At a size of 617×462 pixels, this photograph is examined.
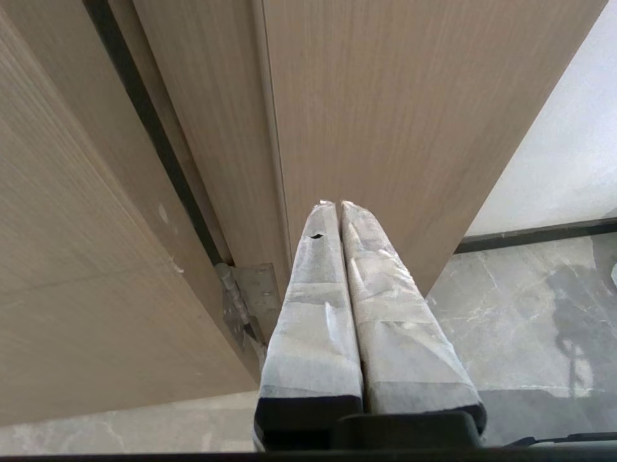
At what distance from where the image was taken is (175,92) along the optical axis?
0.853 ft

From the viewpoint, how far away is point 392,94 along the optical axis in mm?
256

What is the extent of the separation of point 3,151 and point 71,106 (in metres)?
0.042

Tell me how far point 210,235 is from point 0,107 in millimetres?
240

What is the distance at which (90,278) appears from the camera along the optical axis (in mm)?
289

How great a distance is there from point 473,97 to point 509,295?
2.056ft

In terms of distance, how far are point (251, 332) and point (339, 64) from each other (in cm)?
46.5

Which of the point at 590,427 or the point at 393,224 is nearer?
the point at 393,224

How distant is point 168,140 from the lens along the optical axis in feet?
0.952

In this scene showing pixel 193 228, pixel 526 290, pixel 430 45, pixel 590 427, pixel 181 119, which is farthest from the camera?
pixel 526 290

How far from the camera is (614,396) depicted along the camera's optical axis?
0.699m

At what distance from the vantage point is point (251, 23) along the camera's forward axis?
22.3 cm

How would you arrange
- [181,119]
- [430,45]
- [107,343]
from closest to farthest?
[430,45]
[181,119]
[107,343]

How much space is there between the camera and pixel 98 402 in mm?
617

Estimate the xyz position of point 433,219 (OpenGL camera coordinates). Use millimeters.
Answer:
(116, 10, -397)

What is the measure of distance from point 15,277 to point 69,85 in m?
0.170

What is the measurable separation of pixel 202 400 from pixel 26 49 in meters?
0.663

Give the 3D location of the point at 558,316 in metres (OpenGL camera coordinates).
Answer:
(0.457, -0.157, -0.772)

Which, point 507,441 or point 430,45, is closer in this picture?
point 430,45

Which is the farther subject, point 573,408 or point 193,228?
point 573,408

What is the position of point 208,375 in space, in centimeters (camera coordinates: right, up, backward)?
(-13.8, -20.0, -57.5)

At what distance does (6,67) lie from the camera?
0.149 metres

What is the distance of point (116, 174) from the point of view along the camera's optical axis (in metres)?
0.209
